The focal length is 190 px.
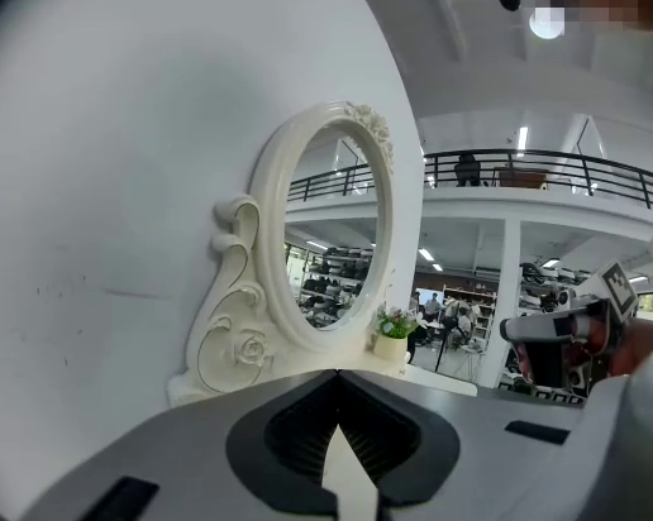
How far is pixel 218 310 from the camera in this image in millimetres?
252

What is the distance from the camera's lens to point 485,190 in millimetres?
2356

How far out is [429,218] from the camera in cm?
302.5

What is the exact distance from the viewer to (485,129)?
2988 mm

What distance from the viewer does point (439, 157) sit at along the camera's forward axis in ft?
10.27

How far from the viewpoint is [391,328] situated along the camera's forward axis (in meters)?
0.56

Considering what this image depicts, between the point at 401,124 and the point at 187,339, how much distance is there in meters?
1.13

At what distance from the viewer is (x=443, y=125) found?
11.256 feet

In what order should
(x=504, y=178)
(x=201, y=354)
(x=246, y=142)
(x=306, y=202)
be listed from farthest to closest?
1. (x=504, y=178)
2. (x=306, y=202)
3. (x=246, y=142)
4. (x=201, y=354)

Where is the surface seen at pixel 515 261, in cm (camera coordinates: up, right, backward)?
(4.4, 258.9, -192.8)

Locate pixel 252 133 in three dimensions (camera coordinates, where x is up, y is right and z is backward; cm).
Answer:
(22.0, -12.9, -29.2)

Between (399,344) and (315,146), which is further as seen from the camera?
(399,344)

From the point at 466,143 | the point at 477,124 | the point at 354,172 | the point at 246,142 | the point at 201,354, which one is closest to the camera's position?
the point at 201,354

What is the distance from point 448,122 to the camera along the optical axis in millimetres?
3293

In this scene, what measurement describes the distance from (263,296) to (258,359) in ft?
0.34

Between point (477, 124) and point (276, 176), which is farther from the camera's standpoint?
point (477, 124)

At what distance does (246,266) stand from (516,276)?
3.13 m

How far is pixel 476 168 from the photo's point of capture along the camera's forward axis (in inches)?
107.15

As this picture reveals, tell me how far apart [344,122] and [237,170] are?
309mm

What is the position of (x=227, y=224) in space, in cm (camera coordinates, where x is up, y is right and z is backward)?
(5.6, -15.1, -27.5)

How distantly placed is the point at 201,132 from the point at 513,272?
3.22m

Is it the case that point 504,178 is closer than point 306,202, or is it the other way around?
point 306,202

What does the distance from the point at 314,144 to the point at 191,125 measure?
0.25m
